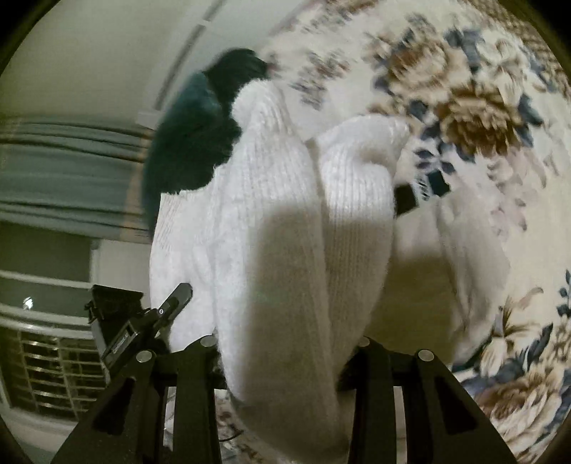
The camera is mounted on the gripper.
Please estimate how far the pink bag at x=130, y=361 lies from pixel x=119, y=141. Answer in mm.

I don't see any pink bag in this image.

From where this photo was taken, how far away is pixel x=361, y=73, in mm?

approx. 310 mm

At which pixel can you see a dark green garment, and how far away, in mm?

x=189, y=142, 546 mm

